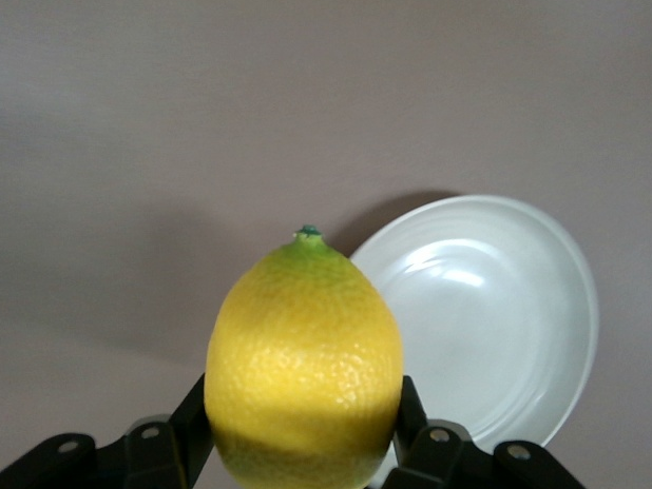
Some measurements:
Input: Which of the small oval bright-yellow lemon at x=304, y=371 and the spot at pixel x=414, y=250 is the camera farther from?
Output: spot at pixel x=414, y=250
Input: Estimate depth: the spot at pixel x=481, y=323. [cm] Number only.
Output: 28.0
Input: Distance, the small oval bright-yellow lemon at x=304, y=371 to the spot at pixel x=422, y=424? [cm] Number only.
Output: 4.2
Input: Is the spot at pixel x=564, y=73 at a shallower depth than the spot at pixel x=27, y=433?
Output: No.
